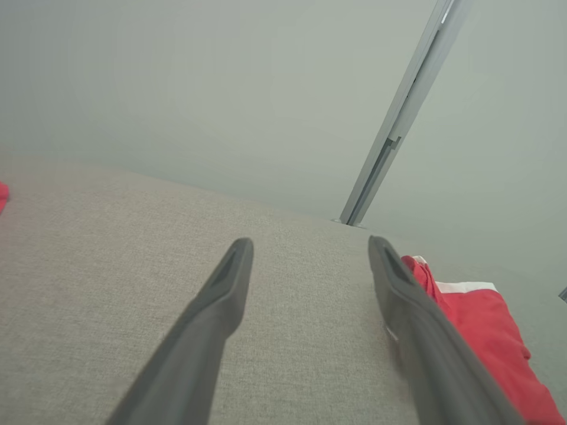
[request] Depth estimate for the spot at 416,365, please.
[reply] The spot at 416,365 lies at roughly 61 millimeters from the camera.
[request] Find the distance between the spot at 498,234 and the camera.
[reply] Along the camera's viewing axis, the spot at 498,234 is 832 millimeters out.
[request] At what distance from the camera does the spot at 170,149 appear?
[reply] The spot at 170,149 sits 660 millimeters from the camera.
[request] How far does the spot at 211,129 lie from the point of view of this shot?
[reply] The camera sees the spot at 211,129 at a depth of 646 millimeters.
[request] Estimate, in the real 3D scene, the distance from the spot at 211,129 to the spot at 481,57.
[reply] The vector from the spot at 211,129 to the spot at 481,57 has a length of 617 millimeters.
